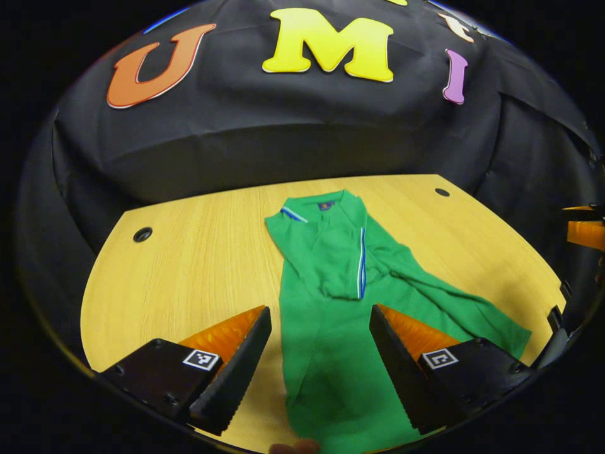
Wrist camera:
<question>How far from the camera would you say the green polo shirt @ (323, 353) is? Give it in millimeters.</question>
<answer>180 mm</answer>
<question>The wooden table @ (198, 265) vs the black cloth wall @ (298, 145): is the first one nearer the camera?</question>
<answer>Yes</answer>
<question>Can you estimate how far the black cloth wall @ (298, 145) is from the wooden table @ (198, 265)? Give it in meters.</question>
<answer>0.369 m</answer>
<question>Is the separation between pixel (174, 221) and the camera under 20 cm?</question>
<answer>No</answer>
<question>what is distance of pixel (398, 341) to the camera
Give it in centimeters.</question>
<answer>8.2 cm</answer>
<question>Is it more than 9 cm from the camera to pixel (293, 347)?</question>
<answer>Yes</answer>
